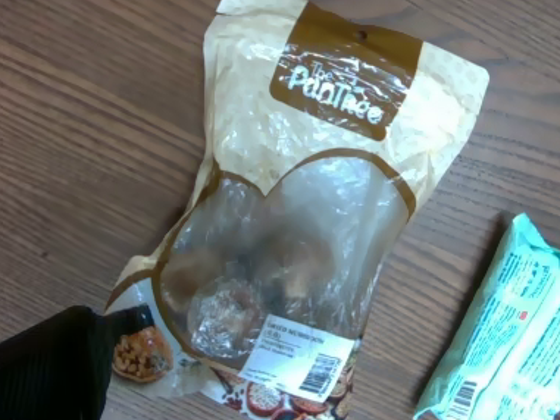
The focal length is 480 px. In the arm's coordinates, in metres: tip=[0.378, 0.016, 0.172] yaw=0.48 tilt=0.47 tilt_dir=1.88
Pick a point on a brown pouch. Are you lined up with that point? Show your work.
Brown pouch: pixel (302, 181)
Where the gripper would land: (306, 235)
Error right in the picture ≈ -0.002 m
Error up in the picture ≈ 0.028 m
Picture right, in the arm's axes = (cos(yaw), sin(yaw)) = (cos(0.48), sin(0.48)) = (0.887, 0.462)
Picture up, in the arm's axes = (-sin(yaw), cos(yaw)) = (-0.462, 0.887)
Move = error right × picture right + error up × picture up = -0.002 × (0.887, 0.462) + 0.028 × (-0.462, 0.887) = (-0.015, 0.024) m
Goal = tip + move = (0.378, 0.016) + (-0.015, 0.024) = (0.363, 0.040) m
Distance to move = √((-0.015)² + 0.024²) = 0.028 m
Lined up (within 0.02 m)? 0.028 ≥ 0.02, so no
